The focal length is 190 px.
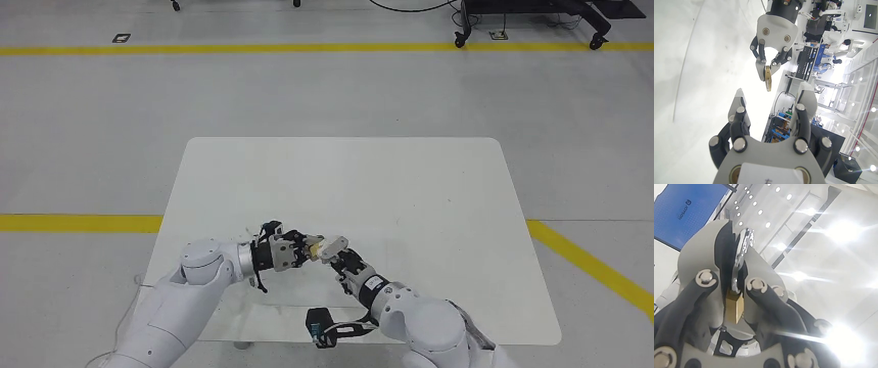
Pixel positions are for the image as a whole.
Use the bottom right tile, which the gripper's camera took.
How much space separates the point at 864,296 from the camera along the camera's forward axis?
486.3 centimetres

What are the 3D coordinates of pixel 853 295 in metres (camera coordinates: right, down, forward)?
(2.131, 0.458, 5.034)

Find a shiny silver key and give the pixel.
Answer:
(743, 251)

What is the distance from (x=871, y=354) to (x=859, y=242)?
2.604m

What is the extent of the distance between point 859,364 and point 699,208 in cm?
476.4

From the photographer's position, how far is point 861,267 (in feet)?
16.270

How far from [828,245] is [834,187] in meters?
2.097

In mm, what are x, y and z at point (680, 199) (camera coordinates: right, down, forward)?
(-1395, -1248, 2749)

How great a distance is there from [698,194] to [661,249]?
4.221ft

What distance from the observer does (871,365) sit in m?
4.552

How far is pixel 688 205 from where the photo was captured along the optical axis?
283.1 centimetres

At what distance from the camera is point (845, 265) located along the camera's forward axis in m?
5.273

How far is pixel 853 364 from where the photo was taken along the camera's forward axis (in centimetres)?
481.7

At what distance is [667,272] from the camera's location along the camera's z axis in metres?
3.511

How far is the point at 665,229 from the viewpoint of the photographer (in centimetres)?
299.8
